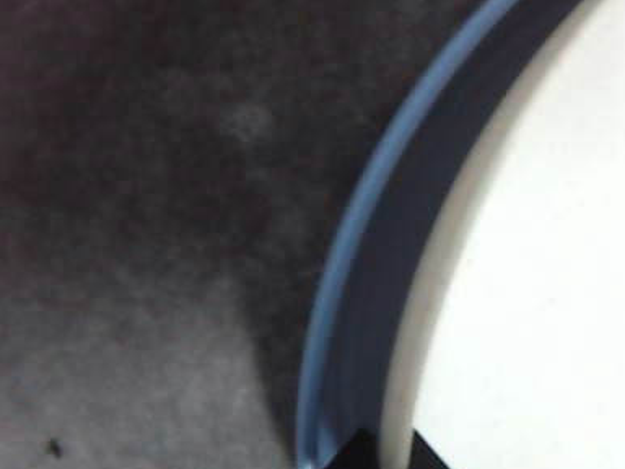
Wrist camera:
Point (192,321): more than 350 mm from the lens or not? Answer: No.
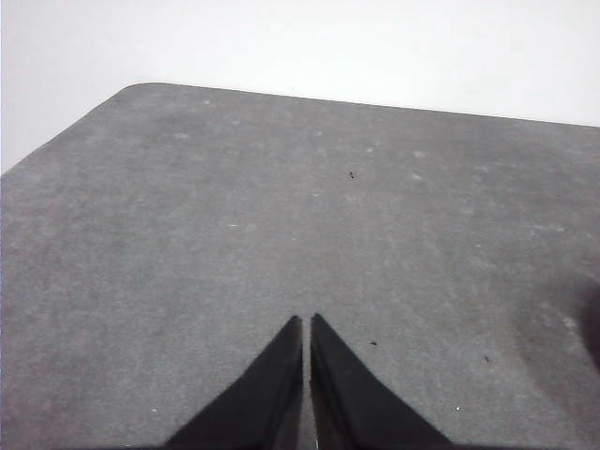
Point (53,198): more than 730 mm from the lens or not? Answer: No.
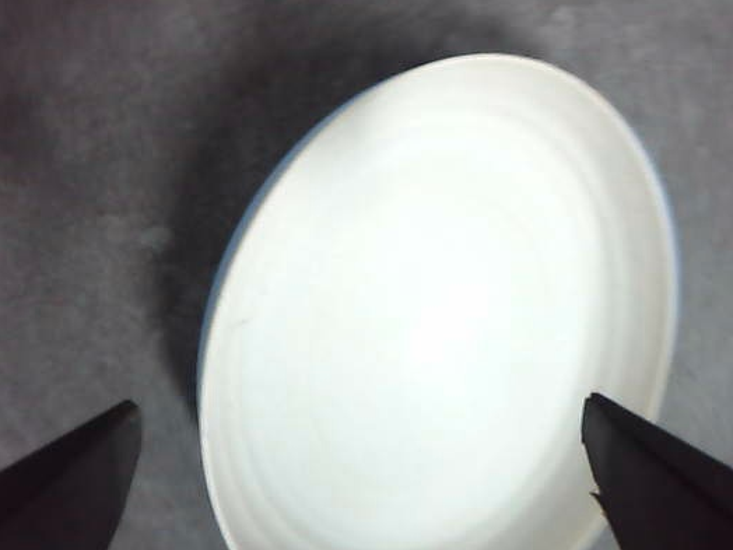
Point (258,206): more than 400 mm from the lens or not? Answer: No.
